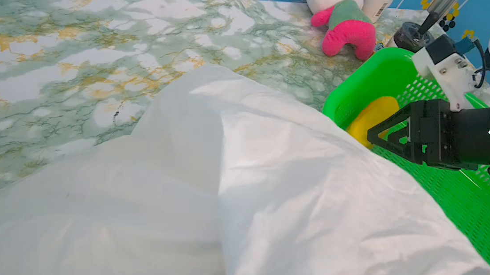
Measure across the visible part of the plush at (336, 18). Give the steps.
True size ≈ 8.8 cm
Opposite edges: (316, 26), (361, 9)
Size in the image = √((361 - 316)² + (26 - 9)²) = 48 px
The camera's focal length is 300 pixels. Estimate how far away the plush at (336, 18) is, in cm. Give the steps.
Depth = focal length · true size / size in the image = 300 · 8.8 / 48 = 55.0 cm
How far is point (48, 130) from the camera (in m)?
0.35
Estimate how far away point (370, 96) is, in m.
0.46
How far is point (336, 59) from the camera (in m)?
0.58
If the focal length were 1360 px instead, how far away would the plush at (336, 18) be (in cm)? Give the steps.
Depth = focal length · true size / size in the image = 1360 · 8.8 / 48 = 249.3 cm
